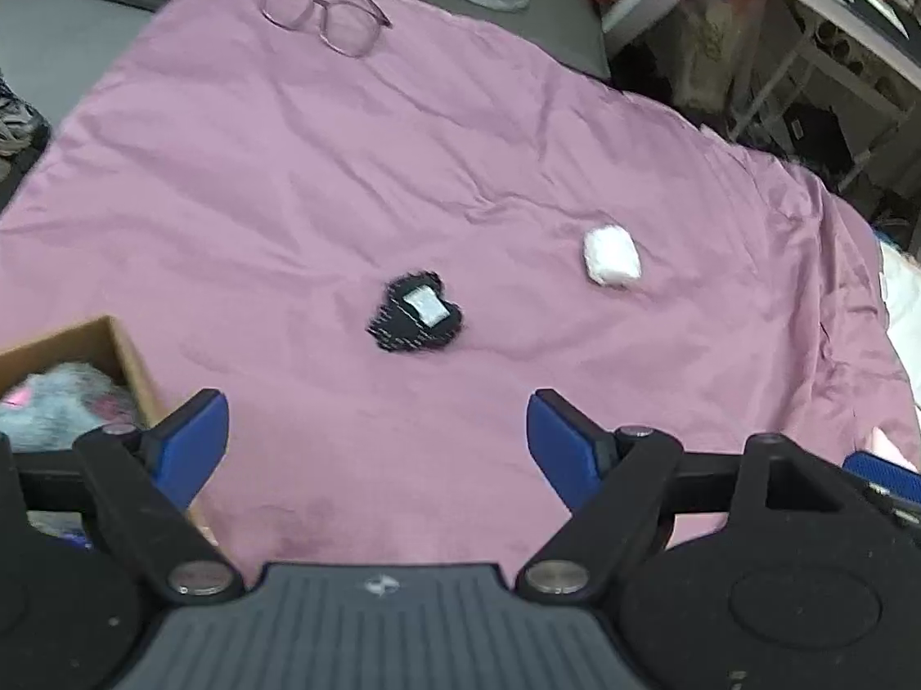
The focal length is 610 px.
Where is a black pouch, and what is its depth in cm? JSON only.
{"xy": [415, 324], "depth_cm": 41.0}
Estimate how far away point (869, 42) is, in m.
0.504
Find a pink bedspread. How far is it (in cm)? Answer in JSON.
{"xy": [263, 168], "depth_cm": 47.1}
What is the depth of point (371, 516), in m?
0.341
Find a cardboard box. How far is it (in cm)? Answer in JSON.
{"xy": [2, 405], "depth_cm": 24.6}
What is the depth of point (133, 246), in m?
0.412
